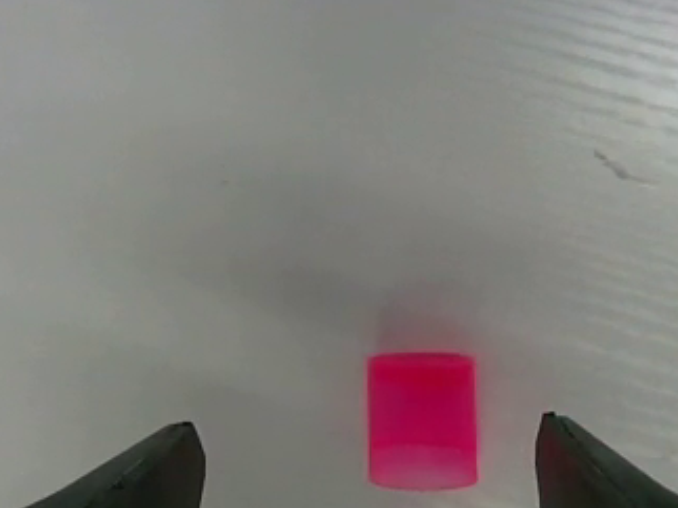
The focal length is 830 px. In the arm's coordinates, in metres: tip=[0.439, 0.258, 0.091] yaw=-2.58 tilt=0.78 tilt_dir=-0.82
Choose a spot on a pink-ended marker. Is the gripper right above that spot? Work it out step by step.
Pink-ended marker: pixel (422, 391)
Where the gripper would land: (409, 392)
Gap right in the image ≈ 0.004 m
Gap up in the image ≈ 0.000 m
Image right, in the arm's axes = (cos(yaw), sin(yaw)) = (cos(-2.58), sin(-2.58)) = (-0.846, -0.533)
Image up, in the arm's axes = (-sin(yaw), cos(yaw)) = (0.533, -0.846)
Move = gap right × image right + gap up × image up = 0.004 × (-0.846, -0.533) + 0.000 × (0.533, -0.846) = (-0.003, -0.002) m
New position = tip + move = (0.439, 0.258) + (-0.003, -0.002) = (0.436, 0.256) m
Distance to move = √((-0.003)² + (-0.002)²) = 0.004 m
Lined up (within 0.02 m)? 0.004 < 0.02, so yes
